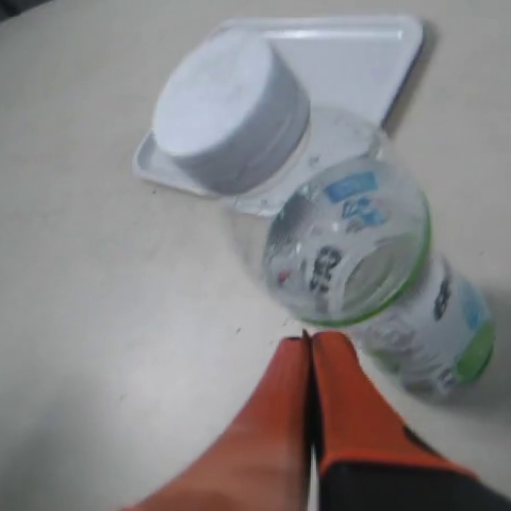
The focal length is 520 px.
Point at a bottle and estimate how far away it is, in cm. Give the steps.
Location: (328, 223)
Edges: (251, 274), (398, 168)
Size in the image = sqrt((398 - 251)^2 + (274 - 168)^2) = 181 px
Actual size: about 6.0 cm
Distance from the camera = focal length * actual size / size in the image = 520 * 6.0 / 181 = 17.2 cm
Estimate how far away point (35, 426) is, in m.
0.442
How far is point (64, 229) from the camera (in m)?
0.558
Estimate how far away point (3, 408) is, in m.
0.471
